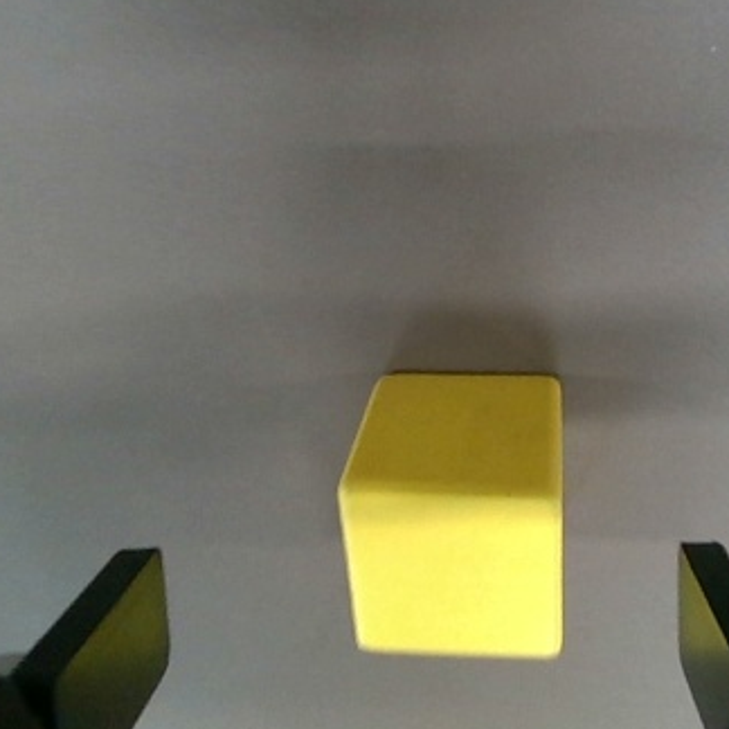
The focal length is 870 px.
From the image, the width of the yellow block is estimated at 49 mm.
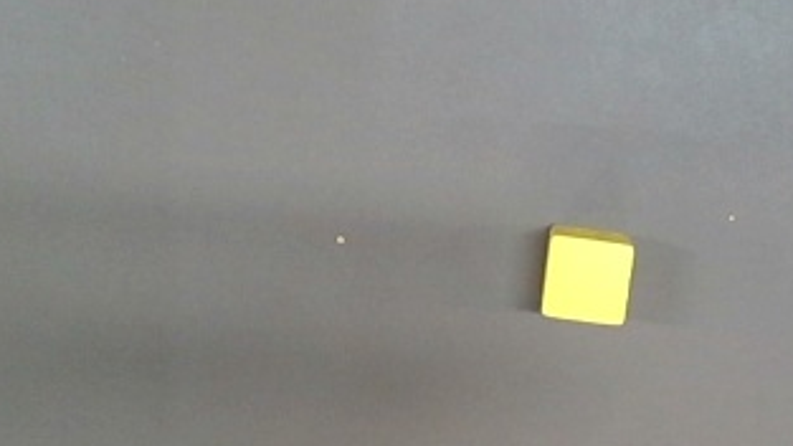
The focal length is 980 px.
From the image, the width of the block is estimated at 54 mm.
